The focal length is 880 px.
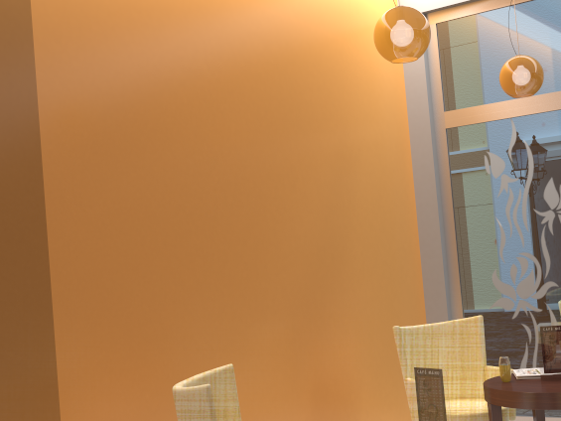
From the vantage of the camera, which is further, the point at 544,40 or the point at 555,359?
the point at 544,40

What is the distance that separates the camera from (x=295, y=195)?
6025mm

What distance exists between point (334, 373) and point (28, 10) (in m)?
3.29

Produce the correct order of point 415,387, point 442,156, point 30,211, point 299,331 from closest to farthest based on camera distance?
point 415,387, point 30,211, point 299,331, point 442,156

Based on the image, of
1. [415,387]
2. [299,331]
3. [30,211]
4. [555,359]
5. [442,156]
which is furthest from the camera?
[442,156]

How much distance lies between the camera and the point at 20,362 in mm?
4018

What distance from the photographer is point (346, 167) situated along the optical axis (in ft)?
21.7

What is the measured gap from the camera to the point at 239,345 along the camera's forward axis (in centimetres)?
536

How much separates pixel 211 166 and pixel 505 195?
291 cm

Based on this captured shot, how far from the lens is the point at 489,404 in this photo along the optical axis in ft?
16.8

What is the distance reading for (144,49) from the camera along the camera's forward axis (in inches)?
194

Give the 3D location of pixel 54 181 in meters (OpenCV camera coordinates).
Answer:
(-1.11, -0.14, 4.29)

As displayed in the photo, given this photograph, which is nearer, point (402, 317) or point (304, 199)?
point (304, 199)

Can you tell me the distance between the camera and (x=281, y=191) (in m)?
5.89

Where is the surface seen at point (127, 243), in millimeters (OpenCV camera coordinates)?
(-813, 177, 4664)

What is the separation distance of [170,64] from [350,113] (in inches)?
80.2

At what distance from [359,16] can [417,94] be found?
2.98ft

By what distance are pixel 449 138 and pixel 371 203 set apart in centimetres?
105

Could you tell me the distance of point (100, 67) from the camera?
15.2 ft

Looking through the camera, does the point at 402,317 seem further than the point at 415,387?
Yes

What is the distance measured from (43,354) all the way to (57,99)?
1253 millimetres

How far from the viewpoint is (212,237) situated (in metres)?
5.25

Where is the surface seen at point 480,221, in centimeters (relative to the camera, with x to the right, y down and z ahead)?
(165, 9, 729)
